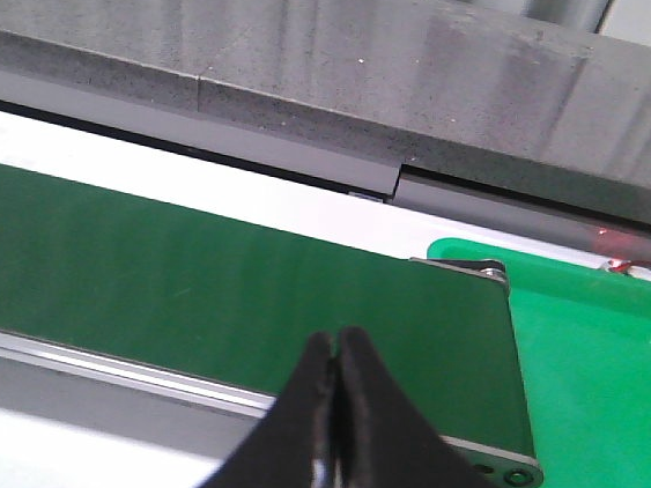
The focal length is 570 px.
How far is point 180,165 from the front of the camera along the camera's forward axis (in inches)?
23.50

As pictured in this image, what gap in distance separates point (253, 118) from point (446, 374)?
1.101 feet

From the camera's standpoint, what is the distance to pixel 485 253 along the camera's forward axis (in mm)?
524

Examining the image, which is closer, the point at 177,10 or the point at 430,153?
the point at 430,153

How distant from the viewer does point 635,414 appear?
44.3 centimetres

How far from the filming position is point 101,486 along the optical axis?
329mm

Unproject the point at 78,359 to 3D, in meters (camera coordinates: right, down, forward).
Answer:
(-0.135, 0.063, 0.318)

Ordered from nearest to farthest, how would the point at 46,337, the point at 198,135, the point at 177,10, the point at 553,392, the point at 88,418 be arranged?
the point at 46,337 → the point at 88,418 → the point at 553,392 → the point at 198,135 → the point at 177,10

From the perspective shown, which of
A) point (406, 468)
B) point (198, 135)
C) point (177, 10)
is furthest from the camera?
point (177, 10)

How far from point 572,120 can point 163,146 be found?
0.466m

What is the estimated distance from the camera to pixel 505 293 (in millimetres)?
423

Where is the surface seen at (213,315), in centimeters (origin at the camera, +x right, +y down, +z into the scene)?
(-6.9, 4.3, 35.3)

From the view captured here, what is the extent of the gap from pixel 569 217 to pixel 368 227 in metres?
0.214

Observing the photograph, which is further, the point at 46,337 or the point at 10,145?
the point at 10,145

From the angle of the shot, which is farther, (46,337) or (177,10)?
(177,10)

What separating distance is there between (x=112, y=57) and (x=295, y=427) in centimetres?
55.8

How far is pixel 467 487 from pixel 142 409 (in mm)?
311

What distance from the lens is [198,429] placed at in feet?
1.123

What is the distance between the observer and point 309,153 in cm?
59.8

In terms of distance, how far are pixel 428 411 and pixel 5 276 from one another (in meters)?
0.260

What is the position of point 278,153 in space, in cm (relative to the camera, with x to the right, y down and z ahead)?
(-5.1, -9.8, 60.9)

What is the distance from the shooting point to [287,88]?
57.5cm

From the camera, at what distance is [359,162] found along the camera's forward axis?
599 millimetres
